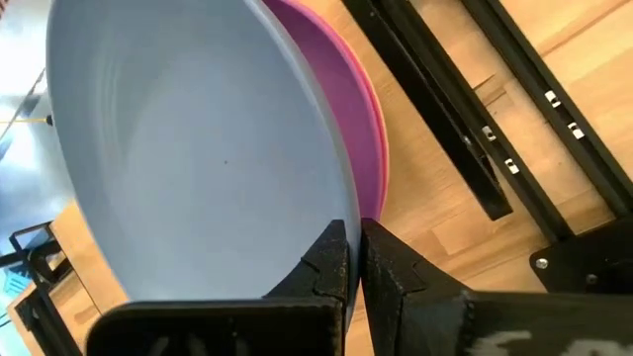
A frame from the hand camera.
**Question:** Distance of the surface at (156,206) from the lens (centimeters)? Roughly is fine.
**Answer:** ~18 cm

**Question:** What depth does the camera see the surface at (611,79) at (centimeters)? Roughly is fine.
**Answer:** ~27 cm

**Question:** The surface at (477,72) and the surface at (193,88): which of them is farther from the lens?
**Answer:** the surface at (477,72)

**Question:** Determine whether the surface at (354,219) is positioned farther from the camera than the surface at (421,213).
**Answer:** no

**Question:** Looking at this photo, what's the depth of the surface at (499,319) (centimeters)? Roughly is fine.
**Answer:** ~4 cm

